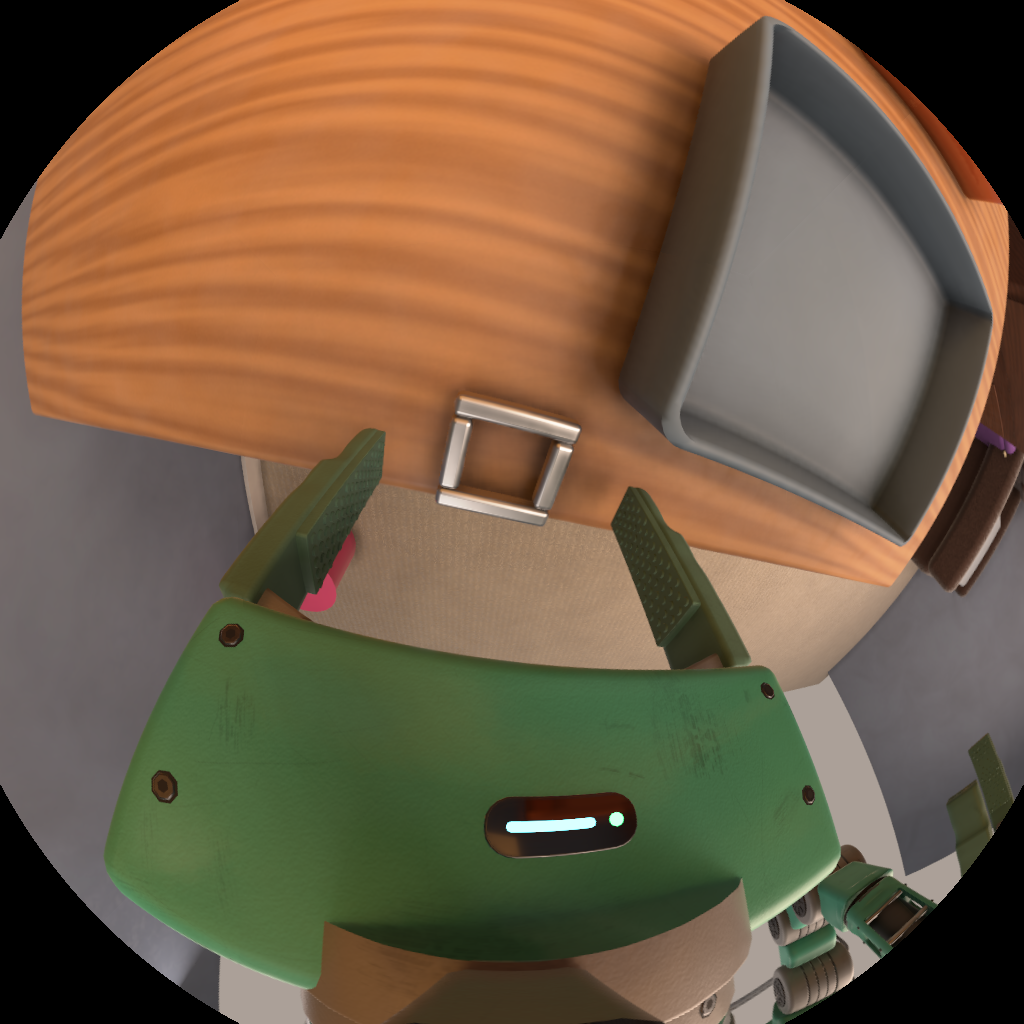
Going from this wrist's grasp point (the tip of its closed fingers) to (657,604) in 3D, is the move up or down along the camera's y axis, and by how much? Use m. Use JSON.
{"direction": "down", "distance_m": 0.044}

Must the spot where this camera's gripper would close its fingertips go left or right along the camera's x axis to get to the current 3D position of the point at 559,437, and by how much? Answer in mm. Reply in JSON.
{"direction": "right", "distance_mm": 22}

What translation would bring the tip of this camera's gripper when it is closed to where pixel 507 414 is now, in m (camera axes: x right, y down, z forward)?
(0.000, -0.026, -0.008)

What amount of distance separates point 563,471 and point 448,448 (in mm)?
51

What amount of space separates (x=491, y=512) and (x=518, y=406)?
0.052 meters

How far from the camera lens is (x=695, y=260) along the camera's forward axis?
0.081m

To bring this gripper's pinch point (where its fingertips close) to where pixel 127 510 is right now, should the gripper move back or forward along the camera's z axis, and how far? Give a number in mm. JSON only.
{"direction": "forward", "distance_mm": 308}

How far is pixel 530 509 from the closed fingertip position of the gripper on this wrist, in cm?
2.5

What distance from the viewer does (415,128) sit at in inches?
3.01

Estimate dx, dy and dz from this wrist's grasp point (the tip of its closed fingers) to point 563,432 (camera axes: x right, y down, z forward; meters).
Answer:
(0.024, -0.020, -0.003)

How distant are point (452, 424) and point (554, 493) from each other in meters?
0.055

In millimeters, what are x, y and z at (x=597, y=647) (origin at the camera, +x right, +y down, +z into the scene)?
(436, 691, 1655)

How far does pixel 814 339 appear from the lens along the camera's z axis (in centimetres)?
11.8

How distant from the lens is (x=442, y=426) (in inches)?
6.11

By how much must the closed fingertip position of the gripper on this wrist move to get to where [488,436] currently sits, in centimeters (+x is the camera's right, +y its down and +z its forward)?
(-0.9, -2.2, 1.3)

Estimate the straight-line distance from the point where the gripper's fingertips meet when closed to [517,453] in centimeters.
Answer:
2.4

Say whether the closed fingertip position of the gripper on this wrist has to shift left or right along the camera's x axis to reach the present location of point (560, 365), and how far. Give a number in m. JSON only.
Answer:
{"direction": "right", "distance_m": 0.023}

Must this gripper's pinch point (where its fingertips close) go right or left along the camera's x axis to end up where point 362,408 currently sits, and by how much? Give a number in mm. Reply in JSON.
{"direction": "left", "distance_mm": 68}

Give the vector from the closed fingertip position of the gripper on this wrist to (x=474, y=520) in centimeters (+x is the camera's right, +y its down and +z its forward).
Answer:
(-12.8, 4.3, 106.0)

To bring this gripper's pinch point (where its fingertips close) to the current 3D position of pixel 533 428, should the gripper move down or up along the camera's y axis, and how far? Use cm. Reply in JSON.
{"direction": "up", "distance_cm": 2.1}
